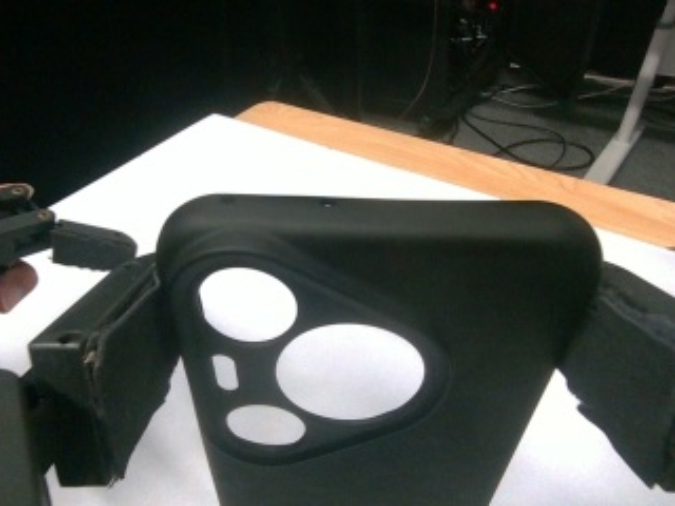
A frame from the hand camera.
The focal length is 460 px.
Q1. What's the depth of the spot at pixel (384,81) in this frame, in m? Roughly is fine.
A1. 1.61 meters

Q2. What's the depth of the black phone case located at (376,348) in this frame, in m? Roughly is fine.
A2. 0.32 meters

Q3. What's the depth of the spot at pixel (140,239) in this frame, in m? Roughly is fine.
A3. 0.43 meters

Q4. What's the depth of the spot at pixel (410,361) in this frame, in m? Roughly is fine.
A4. 0.31 meters

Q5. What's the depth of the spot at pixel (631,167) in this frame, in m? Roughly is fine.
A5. 1.51 meters

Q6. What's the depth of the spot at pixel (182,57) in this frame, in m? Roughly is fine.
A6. 1.28 meters

